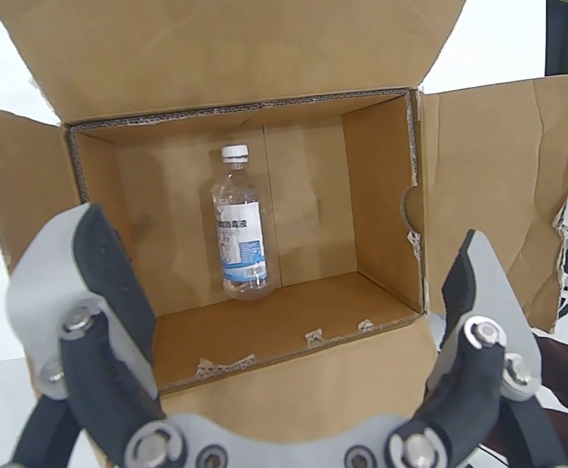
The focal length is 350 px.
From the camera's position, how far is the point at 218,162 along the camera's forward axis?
0.439m

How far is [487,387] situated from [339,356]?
28.1 centimetres

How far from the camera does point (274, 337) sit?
370 millimetres

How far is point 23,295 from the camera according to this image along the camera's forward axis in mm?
89

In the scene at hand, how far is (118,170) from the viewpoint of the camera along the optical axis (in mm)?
399

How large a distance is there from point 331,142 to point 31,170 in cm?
36.1

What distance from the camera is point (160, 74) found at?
0.776ft

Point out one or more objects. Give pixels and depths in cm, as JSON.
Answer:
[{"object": "bottle", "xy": [241, 224], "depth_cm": 37.2}, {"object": "box", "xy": [229, 17], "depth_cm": 21.1}]

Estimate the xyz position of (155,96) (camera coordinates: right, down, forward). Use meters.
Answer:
(-0.095, -0.101, 0.253)

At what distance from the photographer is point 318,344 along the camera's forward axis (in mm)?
346

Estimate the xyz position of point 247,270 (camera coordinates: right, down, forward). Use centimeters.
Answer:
(-4.0, 4.0, 38.9)

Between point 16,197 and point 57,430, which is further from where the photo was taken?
point 16,197

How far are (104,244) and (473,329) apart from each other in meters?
0.107

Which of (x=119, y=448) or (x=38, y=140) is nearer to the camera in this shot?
(x=119, y=448)

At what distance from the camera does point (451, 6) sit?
0.242 meters

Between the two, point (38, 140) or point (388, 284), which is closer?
point (38, 140)

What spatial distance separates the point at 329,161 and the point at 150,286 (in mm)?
285

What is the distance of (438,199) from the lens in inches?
13.50
